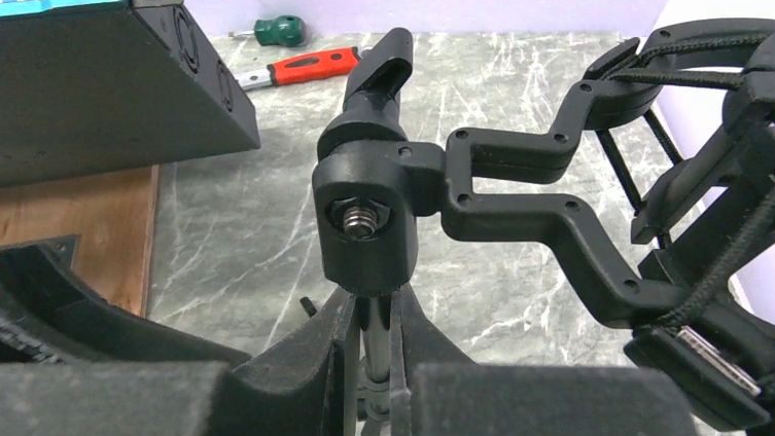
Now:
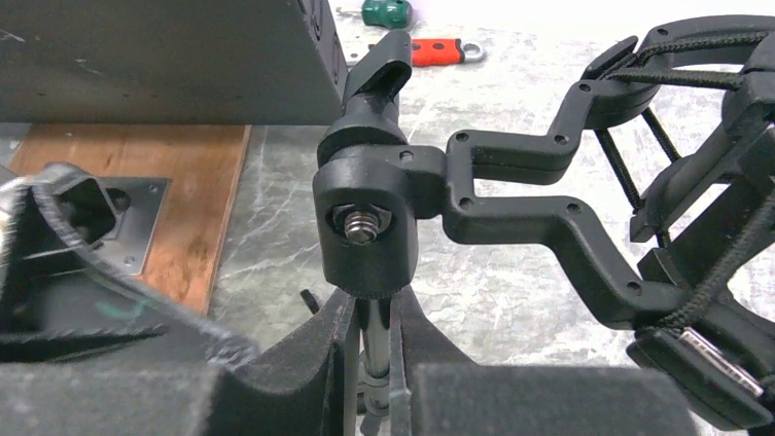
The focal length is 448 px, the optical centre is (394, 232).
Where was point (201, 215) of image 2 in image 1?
[118, 266]
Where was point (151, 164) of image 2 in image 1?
[55, 222]
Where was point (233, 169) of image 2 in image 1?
[145, 213]
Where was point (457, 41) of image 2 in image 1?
[354, 49]
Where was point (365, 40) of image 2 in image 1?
[264, 61]
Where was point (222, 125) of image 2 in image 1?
[125, 170]
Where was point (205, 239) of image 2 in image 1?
[126, 289]
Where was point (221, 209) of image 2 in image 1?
[139, 255]
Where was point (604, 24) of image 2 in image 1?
[489, 14]
